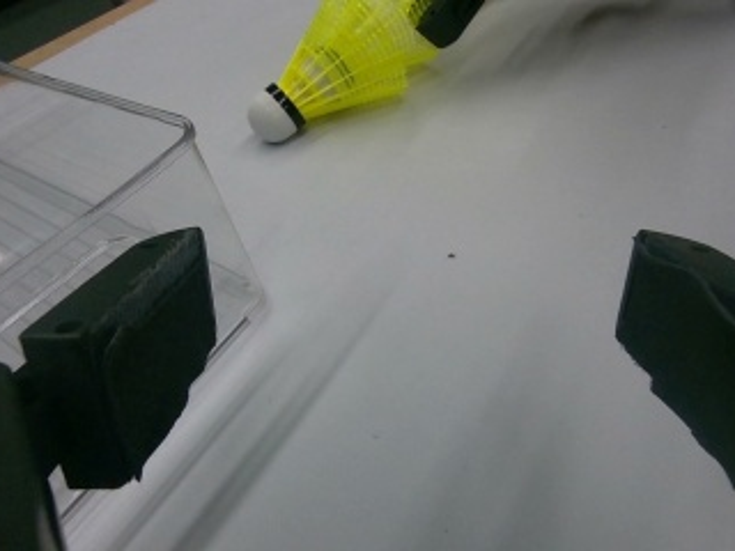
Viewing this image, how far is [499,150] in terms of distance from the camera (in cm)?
23.9

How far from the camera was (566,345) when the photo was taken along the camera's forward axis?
0.165 metres

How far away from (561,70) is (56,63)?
0.381m

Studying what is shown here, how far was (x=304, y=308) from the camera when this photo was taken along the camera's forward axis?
194 millimetres

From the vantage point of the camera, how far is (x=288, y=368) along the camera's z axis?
0.177m

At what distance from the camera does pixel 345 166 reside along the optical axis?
0.250 m

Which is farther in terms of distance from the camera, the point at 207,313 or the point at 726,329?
the point at 207,313

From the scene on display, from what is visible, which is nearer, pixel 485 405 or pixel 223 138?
pixel 485 405

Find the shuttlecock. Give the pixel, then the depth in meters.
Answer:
[345, 63], 0.261 meters

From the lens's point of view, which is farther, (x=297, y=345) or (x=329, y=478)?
(x=297, y=345)

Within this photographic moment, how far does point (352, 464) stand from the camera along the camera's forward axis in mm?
151

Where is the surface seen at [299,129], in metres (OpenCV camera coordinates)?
(-0.038, -0.081, 0.279)

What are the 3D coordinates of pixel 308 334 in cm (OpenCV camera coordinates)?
(-2.2, 2.2, 18.6)

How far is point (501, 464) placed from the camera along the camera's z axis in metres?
0.143

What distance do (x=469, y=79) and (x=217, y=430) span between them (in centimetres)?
23.2

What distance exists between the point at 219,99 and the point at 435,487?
10.67 inches

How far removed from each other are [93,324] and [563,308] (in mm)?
151

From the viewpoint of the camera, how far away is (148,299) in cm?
7.9
